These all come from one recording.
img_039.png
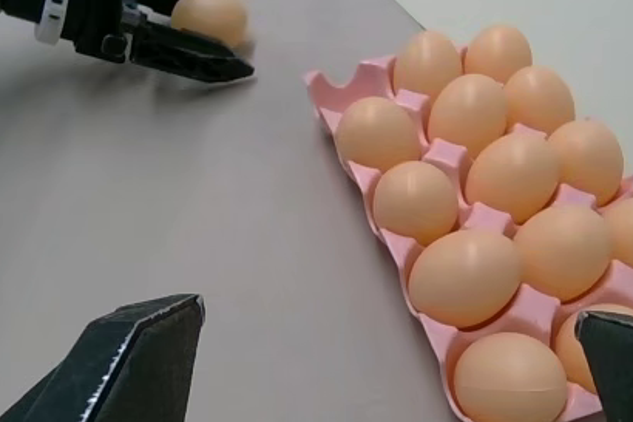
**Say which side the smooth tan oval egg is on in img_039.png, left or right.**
right

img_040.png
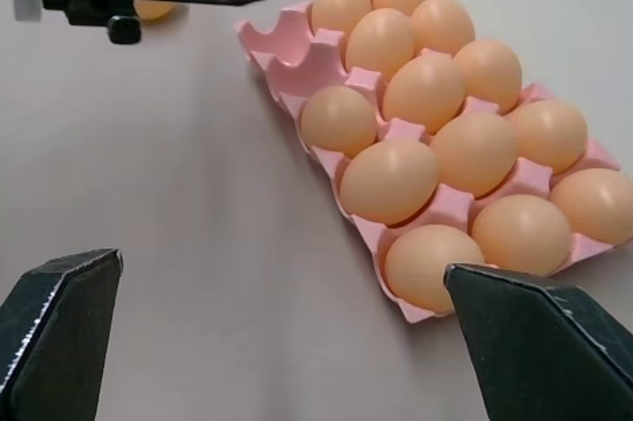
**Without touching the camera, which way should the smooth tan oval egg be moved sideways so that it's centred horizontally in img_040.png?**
left

